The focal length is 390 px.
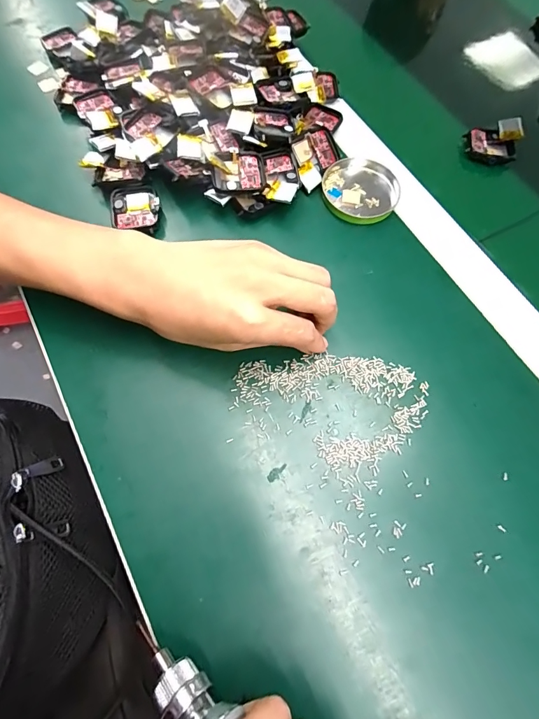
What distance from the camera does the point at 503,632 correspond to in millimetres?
222

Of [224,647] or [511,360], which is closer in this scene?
[224,647]

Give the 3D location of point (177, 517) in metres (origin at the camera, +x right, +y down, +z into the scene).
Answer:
(-0.056, 0.095, 0.241)

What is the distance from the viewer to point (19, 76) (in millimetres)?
371

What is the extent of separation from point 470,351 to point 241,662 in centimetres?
24.2

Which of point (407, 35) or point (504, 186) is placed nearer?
point (504, 186)

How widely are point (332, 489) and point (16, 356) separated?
105.0 centimetres

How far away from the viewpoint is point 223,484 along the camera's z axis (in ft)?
0.815

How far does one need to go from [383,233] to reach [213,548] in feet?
0.876

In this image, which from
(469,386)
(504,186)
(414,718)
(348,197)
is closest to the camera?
(414,718)

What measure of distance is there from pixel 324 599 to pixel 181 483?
10.7 centimetres

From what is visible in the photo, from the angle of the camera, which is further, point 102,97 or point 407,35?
point 407,35

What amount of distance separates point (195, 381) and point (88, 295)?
87 millimetres

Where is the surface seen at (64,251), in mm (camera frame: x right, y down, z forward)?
(-124, -66, 233)

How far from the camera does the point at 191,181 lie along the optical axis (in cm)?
30.4

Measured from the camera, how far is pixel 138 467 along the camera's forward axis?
249 millimetres

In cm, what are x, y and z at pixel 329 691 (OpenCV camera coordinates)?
(3.2, 17.4, 21.3)

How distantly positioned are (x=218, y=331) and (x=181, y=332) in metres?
0.031

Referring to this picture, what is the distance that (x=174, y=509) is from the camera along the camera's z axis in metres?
0.242

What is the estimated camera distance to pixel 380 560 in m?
0.234

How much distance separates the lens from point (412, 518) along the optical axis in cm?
24.3

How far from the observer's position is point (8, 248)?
0.758ft

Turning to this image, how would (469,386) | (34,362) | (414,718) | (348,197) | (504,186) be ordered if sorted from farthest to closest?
(34,362), (504,186), (348,197), (469,386), (414,718)
